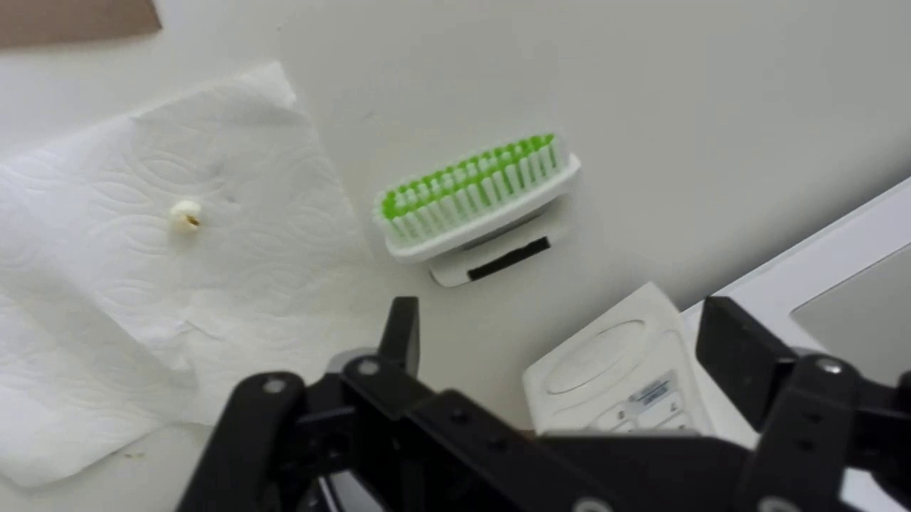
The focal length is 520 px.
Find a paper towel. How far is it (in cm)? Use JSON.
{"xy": [153, 311], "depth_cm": 28.8}
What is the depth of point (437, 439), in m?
0.086
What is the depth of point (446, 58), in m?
0.254
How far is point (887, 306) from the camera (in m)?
0.279
